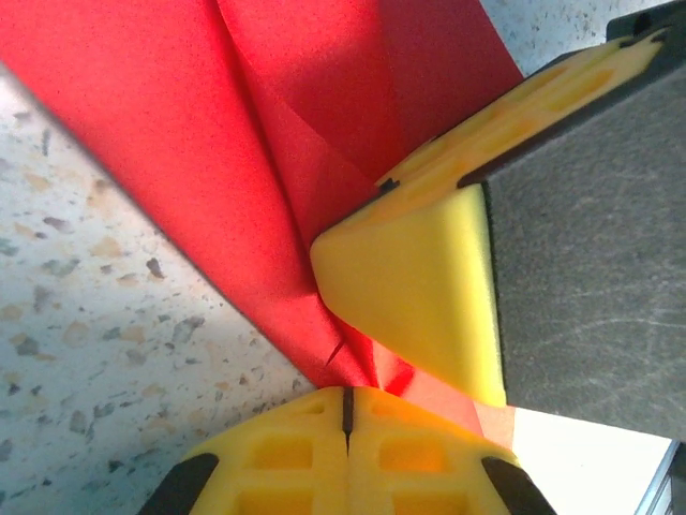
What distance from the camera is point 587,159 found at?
4.8 centimetres

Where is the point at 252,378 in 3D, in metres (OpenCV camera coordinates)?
(-0.018, 0.024, 0.081)

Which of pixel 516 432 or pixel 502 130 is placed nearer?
pixel 502 130

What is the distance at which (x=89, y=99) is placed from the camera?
0.06 m

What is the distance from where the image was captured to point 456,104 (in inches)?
4.20

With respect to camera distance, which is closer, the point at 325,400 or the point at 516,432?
the point at 325,400

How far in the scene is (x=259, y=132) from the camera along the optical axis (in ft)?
0.25

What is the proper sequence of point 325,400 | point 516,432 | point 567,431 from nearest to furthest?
point 325,400 → point 516,432 → point 567,431

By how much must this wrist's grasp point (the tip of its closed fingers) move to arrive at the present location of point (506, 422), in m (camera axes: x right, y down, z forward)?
(0.052, 0.020, 0.042)

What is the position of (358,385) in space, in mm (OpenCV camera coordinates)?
(3, 29, 93)

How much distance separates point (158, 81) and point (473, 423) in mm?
115

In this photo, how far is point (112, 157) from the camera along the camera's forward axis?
0.06 metres

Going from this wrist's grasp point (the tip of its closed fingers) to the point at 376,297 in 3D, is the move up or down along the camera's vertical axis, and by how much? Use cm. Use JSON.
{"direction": "up", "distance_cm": 2.7}

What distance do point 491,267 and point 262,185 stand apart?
4.4 cm

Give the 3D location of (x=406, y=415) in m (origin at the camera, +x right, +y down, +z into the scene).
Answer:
(0.012, 0.029, 0.075)

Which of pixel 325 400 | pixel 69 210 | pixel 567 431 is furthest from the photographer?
pixel 567 431

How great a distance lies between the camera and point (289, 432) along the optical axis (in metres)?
0.07

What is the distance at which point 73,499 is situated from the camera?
6.5cm

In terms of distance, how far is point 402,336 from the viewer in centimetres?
7.0

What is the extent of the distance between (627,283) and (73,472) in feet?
0.28

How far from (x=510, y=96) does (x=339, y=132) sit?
1.39 inches

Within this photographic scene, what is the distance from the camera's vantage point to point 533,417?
0.15 meters

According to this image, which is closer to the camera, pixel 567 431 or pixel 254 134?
pixel 254 134

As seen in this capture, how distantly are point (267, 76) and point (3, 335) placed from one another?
0.06 m

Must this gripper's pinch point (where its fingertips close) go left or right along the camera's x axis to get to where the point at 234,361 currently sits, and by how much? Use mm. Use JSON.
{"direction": "left", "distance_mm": 22}

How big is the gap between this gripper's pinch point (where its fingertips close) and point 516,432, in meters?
0.08

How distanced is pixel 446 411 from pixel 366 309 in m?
0.05
